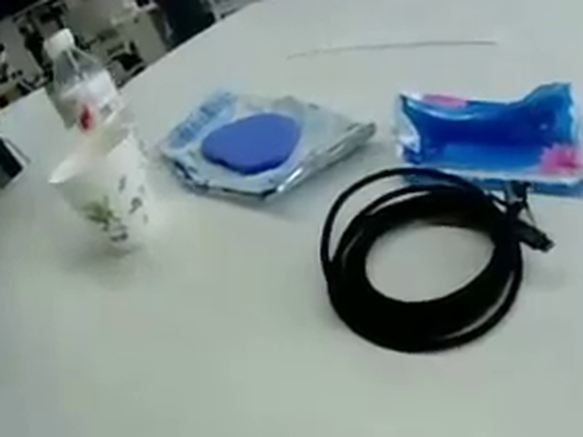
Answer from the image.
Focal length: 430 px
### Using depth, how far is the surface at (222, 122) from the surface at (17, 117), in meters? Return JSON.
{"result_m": 1.901}

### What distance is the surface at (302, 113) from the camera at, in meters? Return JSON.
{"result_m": 0.382}

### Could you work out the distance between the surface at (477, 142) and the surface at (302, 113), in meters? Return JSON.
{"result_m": 0.162}

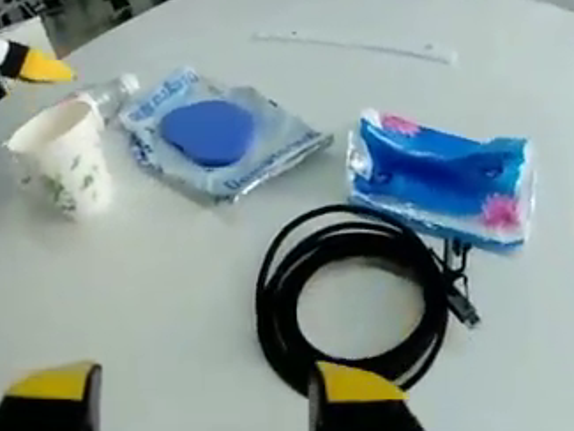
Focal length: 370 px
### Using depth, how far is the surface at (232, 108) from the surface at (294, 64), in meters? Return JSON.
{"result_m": 0.138}

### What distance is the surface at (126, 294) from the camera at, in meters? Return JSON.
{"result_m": 0.217}

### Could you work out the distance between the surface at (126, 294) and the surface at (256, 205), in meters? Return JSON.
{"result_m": 0.109}

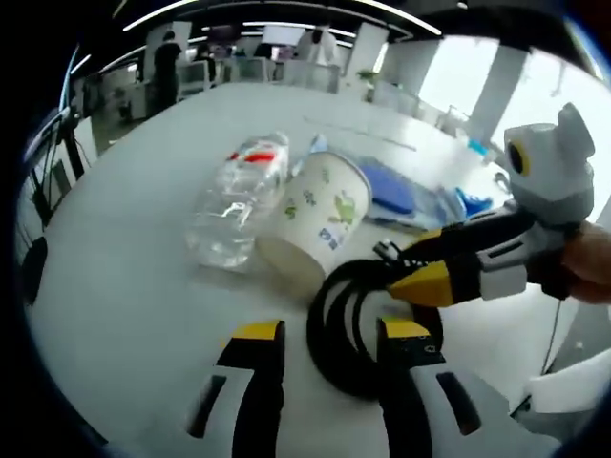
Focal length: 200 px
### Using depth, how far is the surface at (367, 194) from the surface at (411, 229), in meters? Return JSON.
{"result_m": 0.092}

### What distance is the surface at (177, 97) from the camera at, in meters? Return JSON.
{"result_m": 1.592}

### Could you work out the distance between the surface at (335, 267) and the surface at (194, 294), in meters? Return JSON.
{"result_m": 0.114}

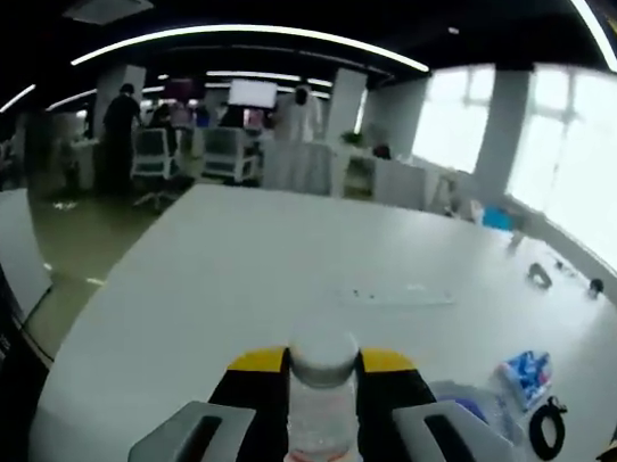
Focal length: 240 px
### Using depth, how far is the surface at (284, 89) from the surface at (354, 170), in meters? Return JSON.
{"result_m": 2.927}

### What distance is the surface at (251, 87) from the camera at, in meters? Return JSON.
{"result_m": 2.663}

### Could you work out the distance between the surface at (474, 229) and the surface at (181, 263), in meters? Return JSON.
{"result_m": 1.203}

